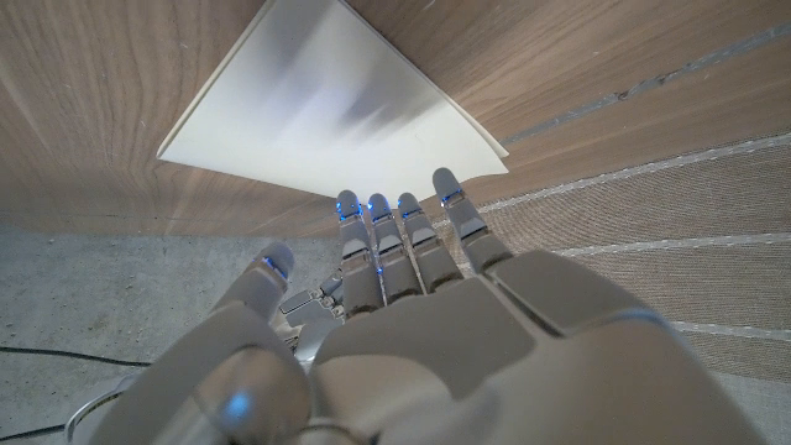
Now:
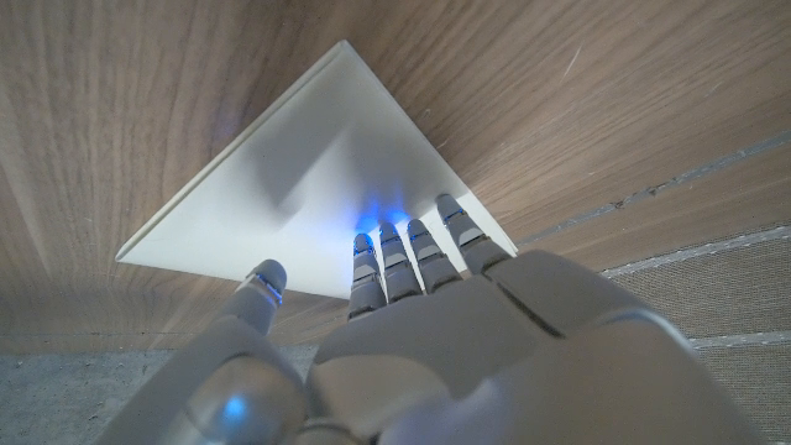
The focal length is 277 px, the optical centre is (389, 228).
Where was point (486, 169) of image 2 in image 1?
[479, 42]
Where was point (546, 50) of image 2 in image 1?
out of view
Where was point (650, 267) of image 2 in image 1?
[646, 172]
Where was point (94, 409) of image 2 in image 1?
[128, 281]
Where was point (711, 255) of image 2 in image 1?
[710, 161]
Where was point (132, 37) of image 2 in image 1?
out of view
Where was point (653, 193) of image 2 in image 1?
[662, 82]
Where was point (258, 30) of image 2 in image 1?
out of view
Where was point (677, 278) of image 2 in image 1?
[670, 184]
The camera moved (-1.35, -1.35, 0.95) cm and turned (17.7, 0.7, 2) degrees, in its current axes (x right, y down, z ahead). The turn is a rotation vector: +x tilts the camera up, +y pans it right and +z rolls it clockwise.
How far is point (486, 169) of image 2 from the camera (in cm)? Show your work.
Match in image 1: (479, 42)
Lens distortion: small, but non-square pixels can throw off triangulation
Estimated depth ≈ 17.6 cm
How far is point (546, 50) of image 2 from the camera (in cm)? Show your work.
Match in image 1: out of view, so can't triangulate
Estimated depth ≈ 11.0 cm
